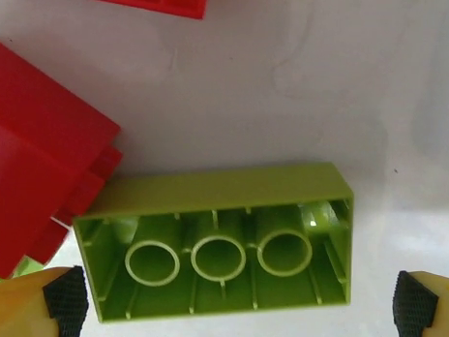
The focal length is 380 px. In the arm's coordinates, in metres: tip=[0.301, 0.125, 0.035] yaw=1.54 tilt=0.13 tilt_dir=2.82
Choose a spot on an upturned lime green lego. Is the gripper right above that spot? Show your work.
Upturned lime green lego: pixel (218, 242)
Going straight down, the gripper lands at: (240, 278)
Offset right in the image ≈ -0.006 m
Offset up in the image ≈ 0.008 m
Image right, in the arm's axes = (cos(yaw), sin(yaw)) = (cos(1.54), sin(1.54)) = (0.031, 1.000)
Image up, in the arm's axes = (-sin(yaw), cos(yaw)) = (-1.000, 0.031)
Move = offset right × image right + offset up × image up = -0.006 × (0.031, 1.000) + 0.008 × (-1.000, 0.031) = (-0.008, -0.006) m
Goal = tip + move = (0.301, 0.125) + (-0.008, -0.006) = (0.293, 0.119) m
Distance to move = √((-0.008)² + (-0.006)²) = 0.010 m
Lined up (within 0.02 m)? 0.010 < 0.02, so yes
